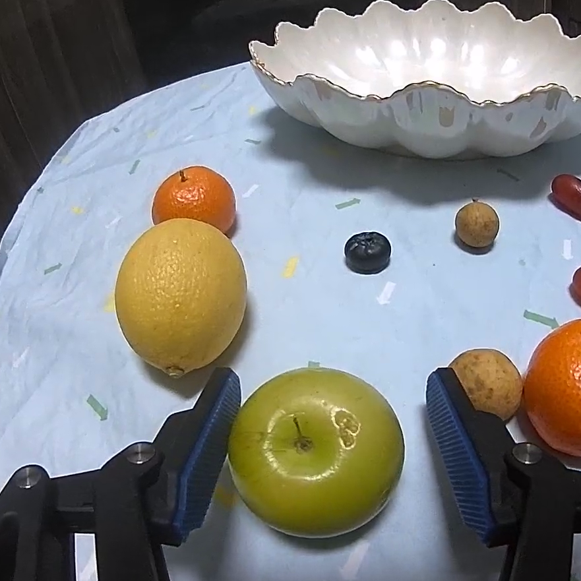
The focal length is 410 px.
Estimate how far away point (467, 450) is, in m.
0.08
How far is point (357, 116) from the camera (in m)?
0.20
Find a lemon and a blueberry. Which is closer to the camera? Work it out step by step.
Lemon: at (181, 277), depth ≈ 13.1 cm
Blueberry: at (368, 250), depth ≈ 18.2 cm
Comparison: 13.1 < 18.2
Answer: lemon
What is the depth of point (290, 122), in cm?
31.2
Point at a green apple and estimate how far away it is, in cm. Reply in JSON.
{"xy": [317, 441], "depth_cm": 9.2}
